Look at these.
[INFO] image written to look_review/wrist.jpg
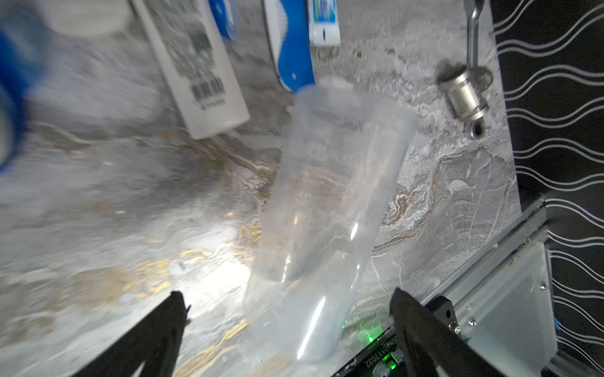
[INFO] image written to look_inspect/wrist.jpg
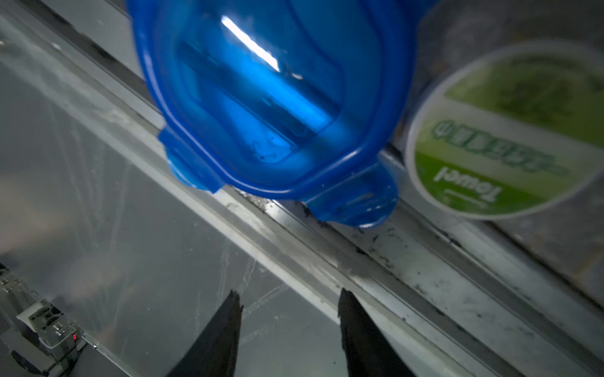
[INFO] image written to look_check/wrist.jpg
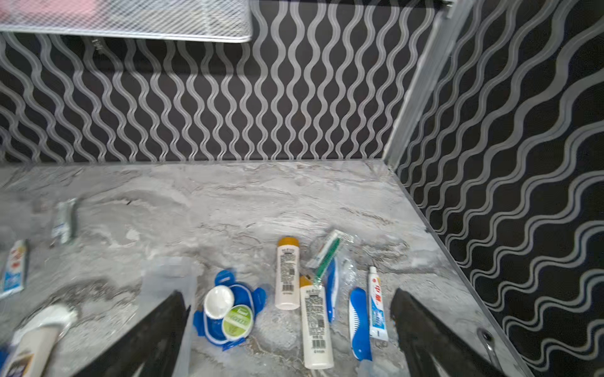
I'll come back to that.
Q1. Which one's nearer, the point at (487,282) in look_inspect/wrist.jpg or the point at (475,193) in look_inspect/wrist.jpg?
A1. The point at (475,193) in look_inspect/wrist.jpg is the nearer one.

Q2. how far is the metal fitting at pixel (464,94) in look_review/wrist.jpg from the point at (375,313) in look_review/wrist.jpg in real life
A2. Somewhere around 8.7 inches.

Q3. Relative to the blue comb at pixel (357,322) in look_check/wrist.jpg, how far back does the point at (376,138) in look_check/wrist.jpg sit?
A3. About 12.8 inches.

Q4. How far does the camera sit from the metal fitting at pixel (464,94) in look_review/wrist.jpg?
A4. It's roughly 8.0 inches from the lens.

